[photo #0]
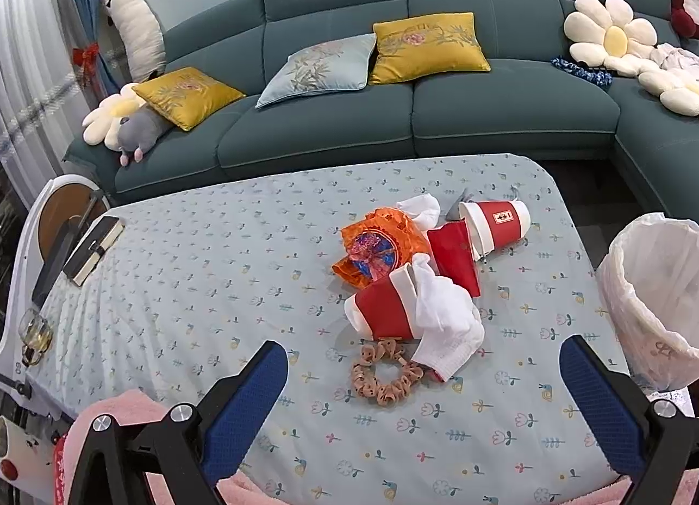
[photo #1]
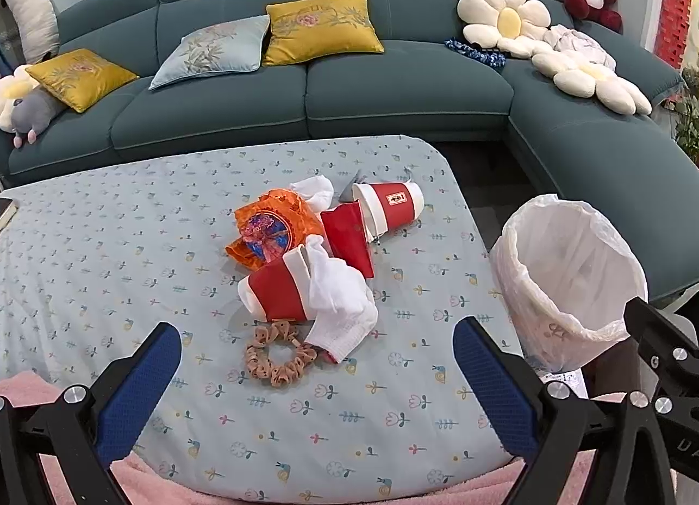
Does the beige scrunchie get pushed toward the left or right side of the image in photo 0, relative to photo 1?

right

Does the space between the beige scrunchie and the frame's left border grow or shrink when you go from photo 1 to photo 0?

grow

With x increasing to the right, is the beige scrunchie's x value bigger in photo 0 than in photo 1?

yes

